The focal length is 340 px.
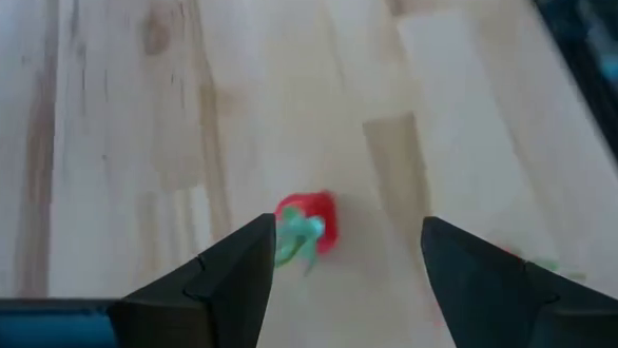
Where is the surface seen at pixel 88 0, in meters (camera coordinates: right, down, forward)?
(-0.155, -0.122, 0.241)

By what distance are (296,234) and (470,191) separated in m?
0.10

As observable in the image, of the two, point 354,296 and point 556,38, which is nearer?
point 354,296

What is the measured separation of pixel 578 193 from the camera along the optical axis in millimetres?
184

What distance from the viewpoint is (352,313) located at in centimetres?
16.9

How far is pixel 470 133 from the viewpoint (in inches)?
7.82

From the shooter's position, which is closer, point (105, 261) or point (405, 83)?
point (105, 261)

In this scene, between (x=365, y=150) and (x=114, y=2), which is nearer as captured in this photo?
(x=365, y=150)

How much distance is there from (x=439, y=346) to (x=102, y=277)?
174 millimetres

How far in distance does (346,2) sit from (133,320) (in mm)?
242

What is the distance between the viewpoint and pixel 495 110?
0.666 ft

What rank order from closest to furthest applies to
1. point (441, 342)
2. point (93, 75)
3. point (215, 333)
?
point (215, 333) → point (441, 342) → point (93, 75)

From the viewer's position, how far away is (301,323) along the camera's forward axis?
16.8 cm

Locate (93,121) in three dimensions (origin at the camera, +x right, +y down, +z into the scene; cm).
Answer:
(-13.1, -3.2, 21.0)

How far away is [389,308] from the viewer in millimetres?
169

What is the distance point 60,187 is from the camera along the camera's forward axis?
196 mm

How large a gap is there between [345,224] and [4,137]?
0.21m

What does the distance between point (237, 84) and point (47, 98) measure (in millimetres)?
119

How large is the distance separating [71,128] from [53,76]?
42 mm

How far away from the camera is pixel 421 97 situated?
207 millimetres

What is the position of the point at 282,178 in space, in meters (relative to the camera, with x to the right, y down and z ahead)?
(-0.015, 0.003, 0.194)

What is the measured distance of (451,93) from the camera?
20.8 cm

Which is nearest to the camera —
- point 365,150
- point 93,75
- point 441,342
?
point 441,342
